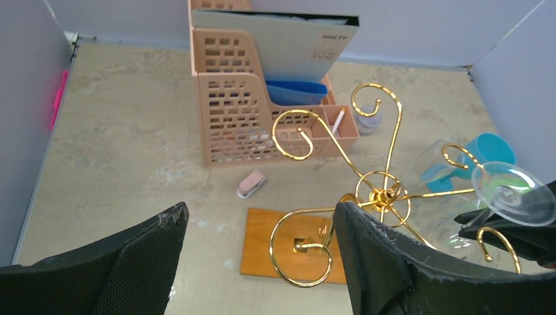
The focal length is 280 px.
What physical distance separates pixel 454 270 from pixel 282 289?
0.492m

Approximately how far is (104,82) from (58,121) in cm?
12.7

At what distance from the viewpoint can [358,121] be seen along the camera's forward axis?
668mm

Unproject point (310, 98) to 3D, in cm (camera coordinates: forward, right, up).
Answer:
(55.2, 5.5, 12.0)

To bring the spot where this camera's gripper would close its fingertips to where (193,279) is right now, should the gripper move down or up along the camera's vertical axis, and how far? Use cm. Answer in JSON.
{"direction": "down", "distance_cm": 18.2}

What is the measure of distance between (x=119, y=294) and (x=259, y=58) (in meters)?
0.423

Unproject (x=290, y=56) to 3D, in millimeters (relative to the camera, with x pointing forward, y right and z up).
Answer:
(460, 14, 169)

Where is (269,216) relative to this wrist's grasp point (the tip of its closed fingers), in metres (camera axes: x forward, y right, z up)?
(0.396, -0.016, -0.083)

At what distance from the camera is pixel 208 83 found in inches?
14.28

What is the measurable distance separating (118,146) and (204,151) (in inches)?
7.68

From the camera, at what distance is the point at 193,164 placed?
1.905ft

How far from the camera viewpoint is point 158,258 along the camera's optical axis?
112mm

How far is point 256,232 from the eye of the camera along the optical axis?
1.723 ft

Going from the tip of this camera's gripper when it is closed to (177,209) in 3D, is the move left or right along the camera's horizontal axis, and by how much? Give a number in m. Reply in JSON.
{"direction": "left", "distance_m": 0.042}

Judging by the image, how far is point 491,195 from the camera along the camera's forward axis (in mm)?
267

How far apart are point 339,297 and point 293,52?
1.456 ft

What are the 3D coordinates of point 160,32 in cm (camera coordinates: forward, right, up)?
(68.9, -30.1, 31.5)

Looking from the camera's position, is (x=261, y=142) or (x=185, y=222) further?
(x=261, y=142)

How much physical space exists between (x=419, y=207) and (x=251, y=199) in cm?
38.7

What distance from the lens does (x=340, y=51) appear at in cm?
45.9

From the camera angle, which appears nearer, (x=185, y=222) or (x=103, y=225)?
(x=185, y=222)

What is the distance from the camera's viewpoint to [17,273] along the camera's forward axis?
0.175ft

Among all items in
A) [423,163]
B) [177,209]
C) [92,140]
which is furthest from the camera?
[423,163]

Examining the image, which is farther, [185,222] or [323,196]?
[323,196]

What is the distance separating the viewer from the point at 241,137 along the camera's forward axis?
0.504 m

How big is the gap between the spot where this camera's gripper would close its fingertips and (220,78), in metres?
0.257

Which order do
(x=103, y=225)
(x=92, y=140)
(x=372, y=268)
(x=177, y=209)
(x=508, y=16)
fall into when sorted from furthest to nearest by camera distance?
(x=508, y=16)
(x=92, y=140)
(x=103, y=225)
(x=177, y=209)
(x=372, y=268)
